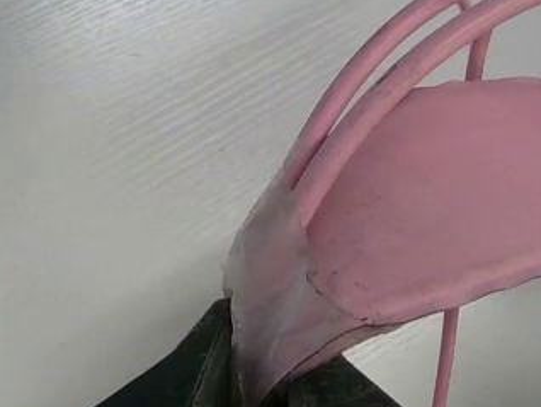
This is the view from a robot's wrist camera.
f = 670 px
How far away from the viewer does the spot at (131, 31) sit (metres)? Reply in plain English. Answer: From the viewpoint of this photo, the spot at (131, 31) is 0.319 m away.
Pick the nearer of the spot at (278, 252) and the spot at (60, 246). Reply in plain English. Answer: Of the two, the spot at (278, 252) and the spot at (60, 246), the one nearest the camera is the spot at (278, 252).
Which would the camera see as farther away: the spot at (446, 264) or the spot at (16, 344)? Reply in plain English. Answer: Of the spot at (446, 264) and the spot at (16, 344), the more remote from the camera is the spot at (16, 344).
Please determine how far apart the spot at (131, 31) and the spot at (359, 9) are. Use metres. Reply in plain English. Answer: The distance separating the spot at (131, 31) and the spot at (359, 9) is roughly 0.117 m.
